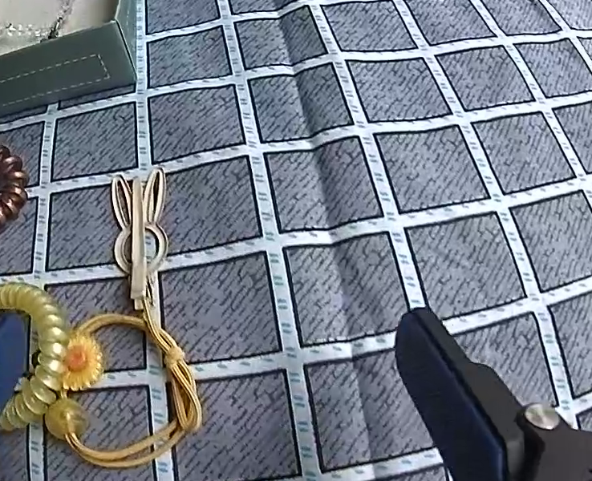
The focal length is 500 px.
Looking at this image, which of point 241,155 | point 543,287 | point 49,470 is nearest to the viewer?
point 49,470

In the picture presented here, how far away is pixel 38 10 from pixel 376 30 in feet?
0.605

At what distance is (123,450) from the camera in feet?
0.437

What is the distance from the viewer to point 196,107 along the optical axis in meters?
0.192

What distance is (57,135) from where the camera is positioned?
19.0 cm

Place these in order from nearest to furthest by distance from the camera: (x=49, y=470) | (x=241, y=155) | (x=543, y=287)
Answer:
(x=49, y=470), (x=543, y=287), (x=241, y=155)

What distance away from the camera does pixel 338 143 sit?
0.183 meters

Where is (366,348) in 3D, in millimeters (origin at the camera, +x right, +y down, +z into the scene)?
(23, 34, 152)

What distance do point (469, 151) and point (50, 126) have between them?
176 mm

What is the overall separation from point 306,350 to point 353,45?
0.133 meters

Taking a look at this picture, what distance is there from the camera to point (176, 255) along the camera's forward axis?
0.168 m

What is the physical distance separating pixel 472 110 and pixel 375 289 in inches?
3.49

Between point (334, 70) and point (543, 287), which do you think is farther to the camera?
point (334, 70)

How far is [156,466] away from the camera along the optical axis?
136mm

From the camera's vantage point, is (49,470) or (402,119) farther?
(402,119)

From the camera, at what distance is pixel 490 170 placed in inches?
7.03

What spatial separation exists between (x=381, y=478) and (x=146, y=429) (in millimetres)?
73

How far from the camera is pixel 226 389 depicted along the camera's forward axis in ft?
0.484

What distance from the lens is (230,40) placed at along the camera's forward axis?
21.0 centimetres

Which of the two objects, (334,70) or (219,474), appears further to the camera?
(334,70)

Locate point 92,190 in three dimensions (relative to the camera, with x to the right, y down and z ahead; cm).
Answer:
(-7.8, -1.9, 17.9)

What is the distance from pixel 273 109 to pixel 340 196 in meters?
0.048

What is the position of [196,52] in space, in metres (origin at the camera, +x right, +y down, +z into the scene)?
(-0.044, -0.085, 0.210)
